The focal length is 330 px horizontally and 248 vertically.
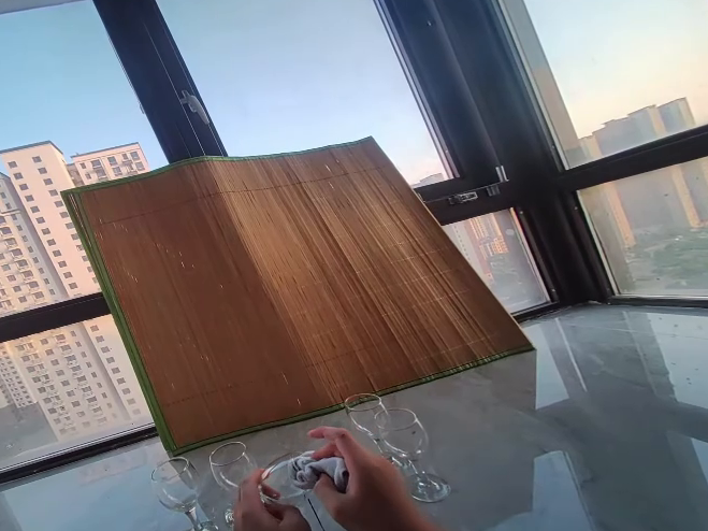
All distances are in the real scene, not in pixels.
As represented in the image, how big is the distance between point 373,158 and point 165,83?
58.0 cm

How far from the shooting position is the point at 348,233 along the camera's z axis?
88.6cm

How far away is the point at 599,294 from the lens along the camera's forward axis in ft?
4.00

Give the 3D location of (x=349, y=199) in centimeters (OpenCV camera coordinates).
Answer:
(-1.9, -22.4, 93.1)

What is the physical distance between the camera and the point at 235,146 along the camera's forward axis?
1213mm

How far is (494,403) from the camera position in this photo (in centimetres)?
68.4

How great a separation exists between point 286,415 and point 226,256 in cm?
47.1

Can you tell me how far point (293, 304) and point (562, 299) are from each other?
34.98 inches

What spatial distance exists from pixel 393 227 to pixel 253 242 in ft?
1.22

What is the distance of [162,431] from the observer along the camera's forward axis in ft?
1.94

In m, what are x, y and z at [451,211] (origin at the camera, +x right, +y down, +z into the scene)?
(0.239, -0.190, 1.056)

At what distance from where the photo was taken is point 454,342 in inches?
34.11

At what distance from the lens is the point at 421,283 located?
898mm

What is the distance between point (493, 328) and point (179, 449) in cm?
79.3

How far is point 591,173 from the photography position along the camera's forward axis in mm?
1136

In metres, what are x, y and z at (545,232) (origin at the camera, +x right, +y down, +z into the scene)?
(0.507, -0.114, 1.189)

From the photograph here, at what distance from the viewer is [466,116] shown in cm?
112.4

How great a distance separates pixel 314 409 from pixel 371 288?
0.38 metres
